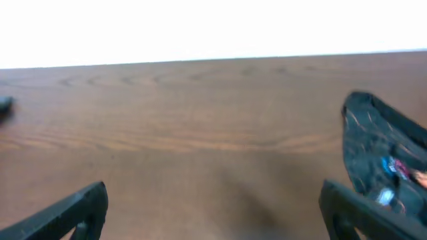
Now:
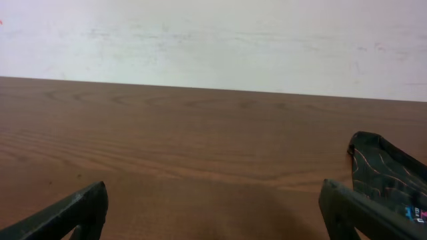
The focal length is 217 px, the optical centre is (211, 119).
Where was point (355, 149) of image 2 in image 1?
[347, 110]
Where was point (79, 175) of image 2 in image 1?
[112, 156]
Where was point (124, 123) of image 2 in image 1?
[139, 104]
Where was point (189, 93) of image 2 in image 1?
[193, 66]
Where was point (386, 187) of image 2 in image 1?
[371, 143]
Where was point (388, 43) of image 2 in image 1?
out of view
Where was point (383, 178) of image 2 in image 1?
[369, 134]
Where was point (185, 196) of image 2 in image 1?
[201, 165]
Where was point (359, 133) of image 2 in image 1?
[353, 93]
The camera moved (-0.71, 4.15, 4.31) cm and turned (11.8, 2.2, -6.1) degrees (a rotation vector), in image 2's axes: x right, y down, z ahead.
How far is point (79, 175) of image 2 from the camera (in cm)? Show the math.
Same point in image 1: (112, 156)
Lens distortion: small
With the camera's turn undone = (112, 156) rotated by (-11.8, -2.2, 6.1) degrees = (90, 193)
Shift in y = 193 - 175 = 18 px
Pixels from centre = 193 - 119 = 74 px
Depth = (focal length * move down - pixels from centre * move ahead) / shift = (217 * 4.15 - 74 * 4.31) / 18 = (900.55 - 318.94) / 18 = 581.61 / 18 = 32.3 cm
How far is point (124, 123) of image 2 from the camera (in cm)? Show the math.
Same point in image 1: (139, 104)
Lens distortion: small
With the camera's turn undone = (139, 104) rotated by (-11.8, -2.2, 6.1) degrees = (129, 141)
Shift in y = 141 - 123 = 18 px
Pixels from centre = 141 - 119 = 22 px
Depth = (focal length * move down - pixels from centre * move ahead) / shift = (217 * 4.15 - 22 * 4.31) / 18 = (900.55 - 94.82) / 18 = 805.73 / 18 = 44.8 cm
